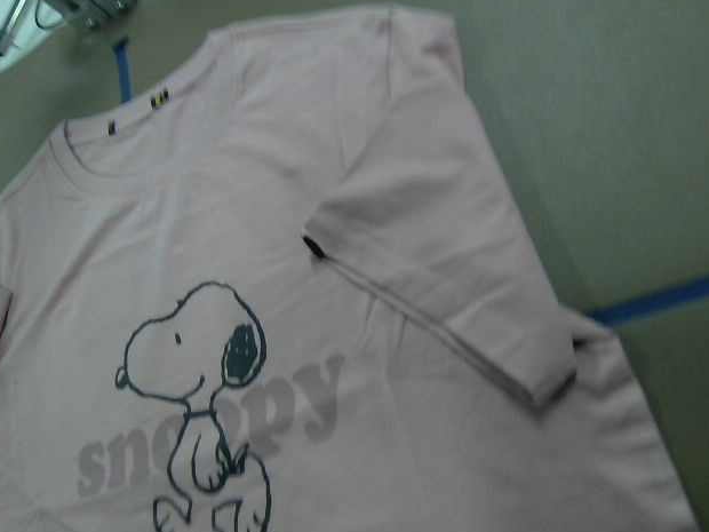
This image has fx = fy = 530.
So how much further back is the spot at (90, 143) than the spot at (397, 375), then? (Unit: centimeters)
approx. 14.6 centimeters

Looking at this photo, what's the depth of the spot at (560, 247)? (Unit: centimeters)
approx. 28.0 centimeters

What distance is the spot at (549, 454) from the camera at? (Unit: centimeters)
approx. 25.7 centimeters

